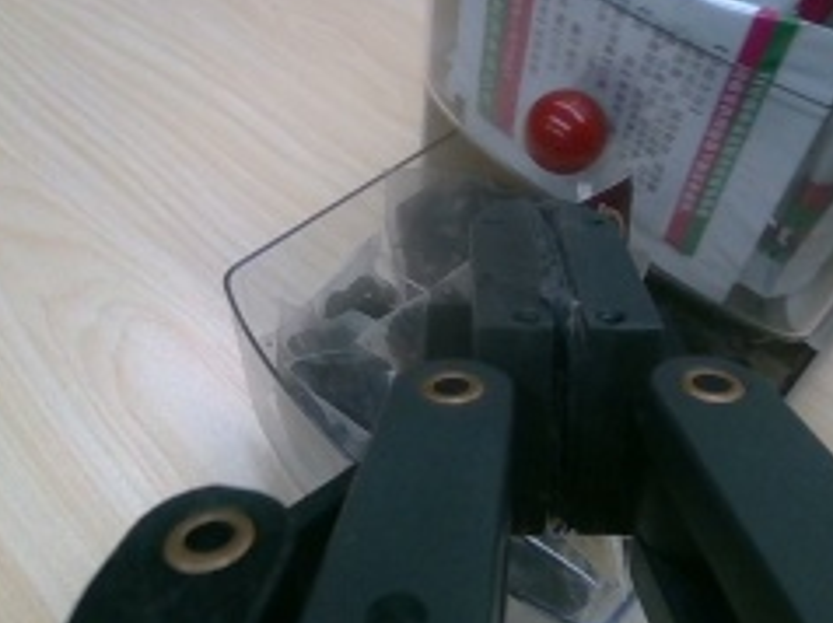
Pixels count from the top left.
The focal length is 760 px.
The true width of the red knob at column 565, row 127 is 16 millimeters.
